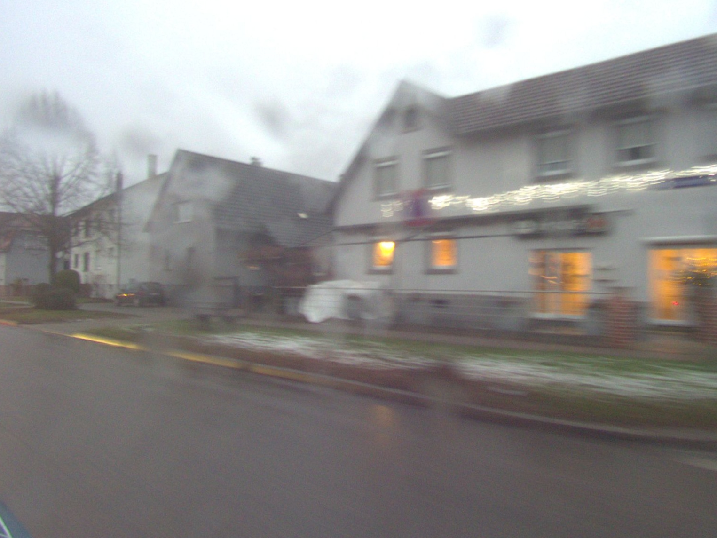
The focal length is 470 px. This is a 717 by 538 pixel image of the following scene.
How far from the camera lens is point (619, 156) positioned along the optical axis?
44.2 ft

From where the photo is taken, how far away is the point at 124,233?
32228 millimetres

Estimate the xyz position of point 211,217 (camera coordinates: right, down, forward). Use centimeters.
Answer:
(-804, -271, 2583)

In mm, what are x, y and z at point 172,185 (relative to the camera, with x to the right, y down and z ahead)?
(-11198, -4893, 28482)

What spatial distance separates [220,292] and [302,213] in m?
8.14

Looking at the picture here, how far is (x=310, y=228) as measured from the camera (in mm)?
29562

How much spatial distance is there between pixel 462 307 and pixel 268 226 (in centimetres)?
1446

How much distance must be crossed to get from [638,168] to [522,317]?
546 centimetres

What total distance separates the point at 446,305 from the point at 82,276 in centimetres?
3535

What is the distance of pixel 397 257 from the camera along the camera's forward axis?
18.0 metres

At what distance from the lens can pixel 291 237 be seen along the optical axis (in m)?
27.2

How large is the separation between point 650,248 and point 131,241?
30.9 m

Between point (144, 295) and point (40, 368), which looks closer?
point (40, 368)

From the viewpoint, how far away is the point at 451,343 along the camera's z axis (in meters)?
10.5

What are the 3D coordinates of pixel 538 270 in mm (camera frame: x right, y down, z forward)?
(5735, 45, 14915)

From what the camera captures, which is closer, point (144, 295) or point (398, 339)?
point (398, 339)

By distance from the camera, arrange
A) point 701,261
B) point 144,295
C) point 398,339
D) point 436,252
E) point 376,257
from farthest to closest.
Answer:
point 144,295 → point 376,257 → point 436,252 → point 701,261 → point 398,339

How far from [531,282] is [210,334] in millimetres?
9736

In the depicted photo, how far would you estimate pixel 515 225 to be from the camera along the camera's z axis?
49.6 ft

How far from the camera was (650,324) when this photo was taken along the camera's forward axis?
12724mm

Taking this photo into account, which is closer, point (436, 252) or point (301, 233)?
point (436, 252)

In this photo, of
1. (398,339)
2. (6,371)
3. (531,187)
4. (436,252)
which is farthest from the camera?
(436,252)

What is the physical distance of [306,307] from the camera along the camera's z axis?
1682 cm
